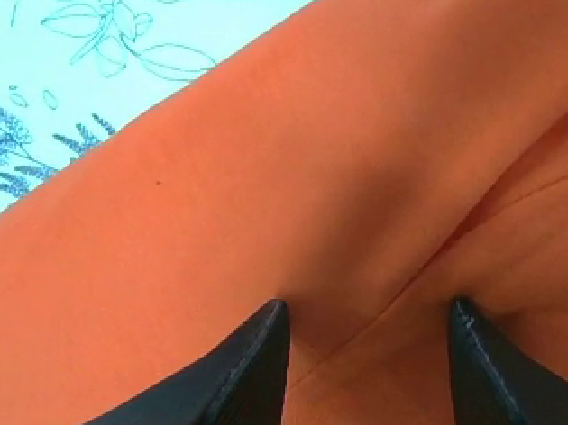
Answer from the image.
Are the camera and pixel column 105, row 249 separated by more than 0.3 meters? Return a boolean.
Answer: False
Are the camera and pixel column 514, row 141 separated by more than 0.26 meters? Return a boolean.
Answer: False
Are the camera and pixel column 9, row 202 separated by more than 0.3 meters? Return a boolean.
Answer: False
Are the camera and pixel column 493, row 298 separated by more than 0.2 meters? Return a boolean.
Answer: False
